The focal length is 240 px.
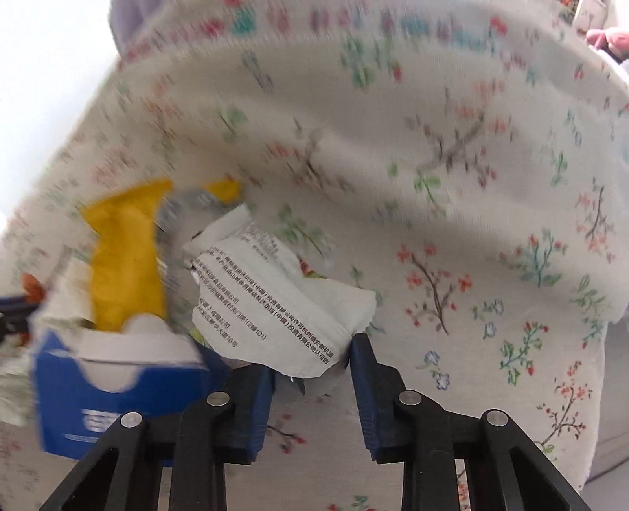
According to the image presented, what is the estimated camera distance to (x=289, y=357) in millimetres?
97

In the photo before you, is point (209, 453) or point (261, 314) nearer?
point (209, 453)

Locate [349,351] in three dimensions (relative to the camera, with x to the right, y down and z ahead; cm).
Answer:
(1.3, 3.9, 10.5)

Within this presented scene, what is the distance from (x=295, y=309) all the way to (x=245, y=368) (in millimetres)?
32

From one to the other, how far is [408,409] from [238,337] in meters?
0.071

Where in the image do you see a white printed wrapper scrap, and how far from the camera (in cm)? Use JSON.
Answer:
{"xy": [275, 311], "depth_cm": 10.2}

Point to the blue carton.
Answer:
[118, 385]

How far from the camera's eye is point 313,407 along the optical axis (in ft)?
0.532

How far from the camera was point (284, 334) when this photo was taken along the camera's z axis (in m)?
0.100

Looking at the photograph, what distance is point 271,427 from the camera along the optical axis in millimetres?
156

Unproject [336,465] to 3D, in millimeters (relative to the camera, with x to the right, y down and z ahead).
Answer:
(12, 150, 144)

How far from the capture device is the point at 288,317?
0.102m

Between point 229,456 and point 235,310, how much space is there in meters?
0.061

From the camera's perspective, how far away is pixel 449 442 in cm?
4.6

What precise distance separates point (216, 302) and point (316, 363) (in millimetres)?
51

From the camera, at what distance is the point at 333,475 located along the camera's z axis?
140 mm

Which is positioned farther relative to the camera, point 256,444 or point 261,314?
point 261,314

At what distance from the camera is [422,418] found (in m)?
0.057

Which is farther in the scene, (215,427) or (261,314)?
(261,314)
